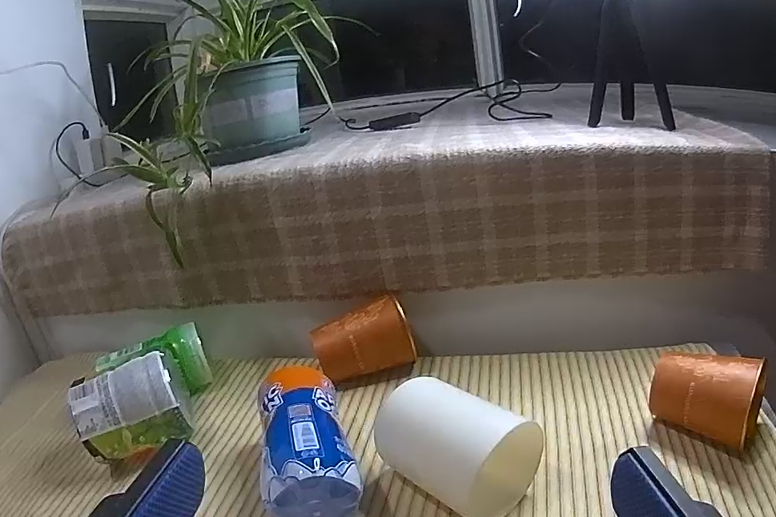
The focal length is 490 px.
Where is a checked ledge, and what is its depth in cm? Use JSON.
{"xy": [400, 216], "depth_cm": 44.1}
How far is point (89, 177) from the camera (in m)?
0.644
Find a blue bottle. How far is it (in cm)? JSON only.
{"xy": [307, 454], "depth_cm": 28.2}
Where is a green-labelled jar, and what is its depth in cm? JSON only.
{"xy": [133, 402], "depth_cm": 34.8}
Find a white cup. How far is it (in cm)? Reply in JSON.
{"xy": [457, 450], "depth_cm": 27.3}
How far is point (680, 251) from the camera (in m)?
0.420
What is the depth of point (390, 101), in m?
1.111
